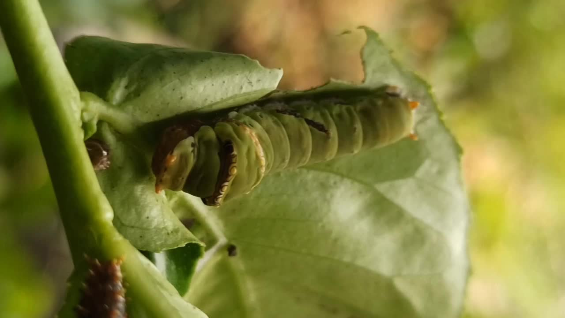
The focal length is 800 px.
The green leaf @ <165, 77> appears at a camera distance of 11.9 centimetres.
